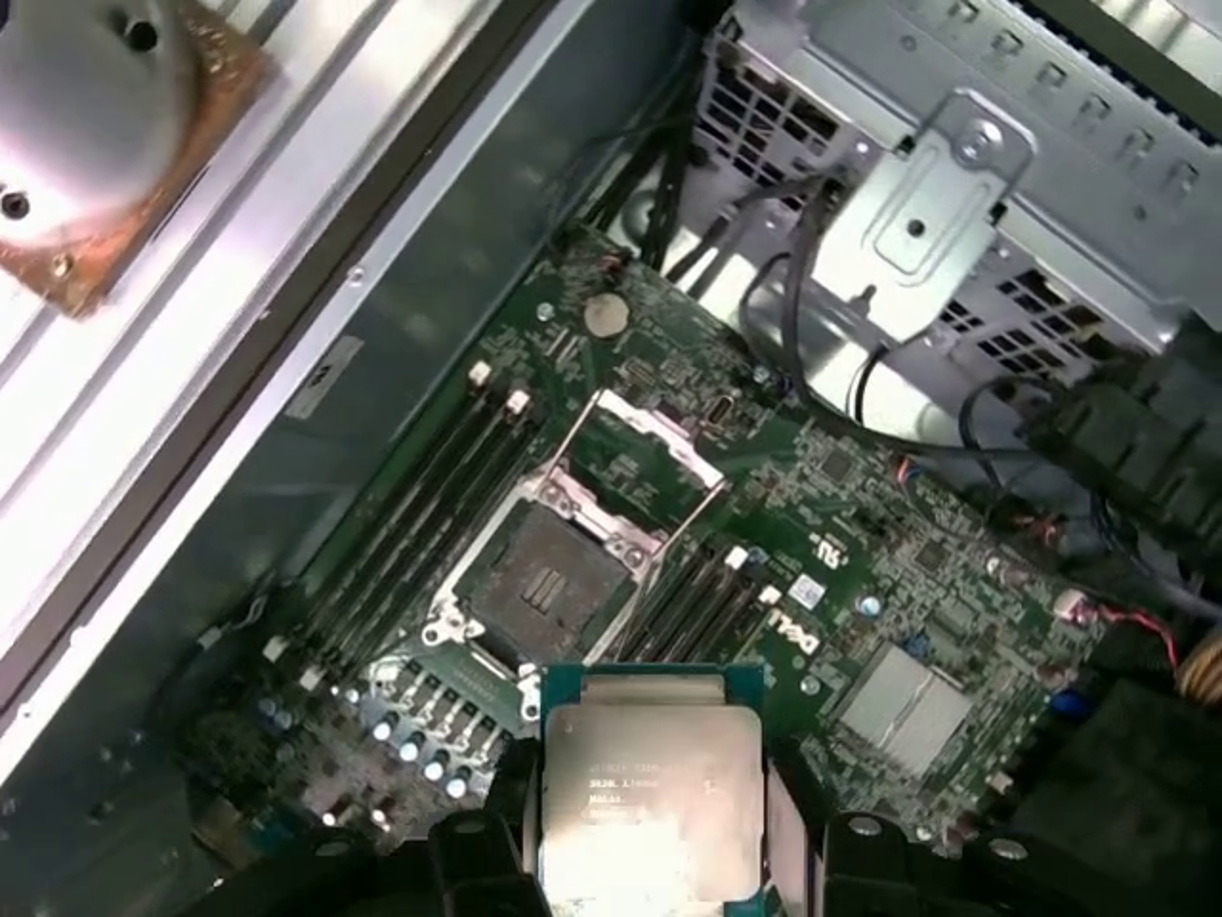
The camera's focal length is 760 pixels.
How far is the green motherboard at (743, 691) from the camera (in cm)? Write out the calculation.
Actual span: about 30.0 cm
Edge pixels: (399, 440), (940, 836)
Span in the image = sqrt((940 - 399)^2 + (836 - 440)^2) = 670 px
Depth = focal length * actual span / span in the image = 760 * 30.0 / 670 = 34.0 cm
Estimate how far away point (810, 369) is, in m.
0.358
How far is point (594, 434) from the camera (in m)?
0.341
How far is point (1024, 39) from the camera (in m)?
0.261
